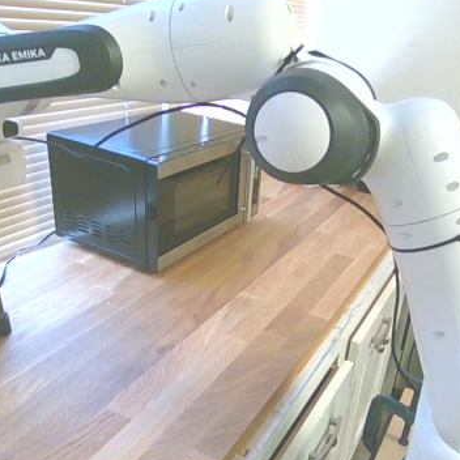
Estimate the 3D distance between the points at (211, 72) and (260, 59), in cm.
5.1
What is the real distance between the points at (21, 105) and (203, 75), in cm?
24.9
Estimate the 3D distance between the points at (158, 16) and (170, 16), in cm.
1.2
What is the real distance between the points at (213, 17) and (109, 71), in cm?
11.0
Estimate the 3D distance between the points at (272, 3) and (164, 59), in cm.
11.5
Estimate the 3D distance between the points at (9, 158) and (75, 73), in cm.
33.3
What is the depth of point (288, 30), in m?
0.48
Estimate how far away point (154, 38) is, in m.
0.48
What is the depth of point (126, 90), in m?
0.51
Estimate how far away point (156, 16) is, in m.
0.48
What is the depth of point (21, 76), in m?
0.49
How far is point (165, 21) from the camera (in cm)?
48.2
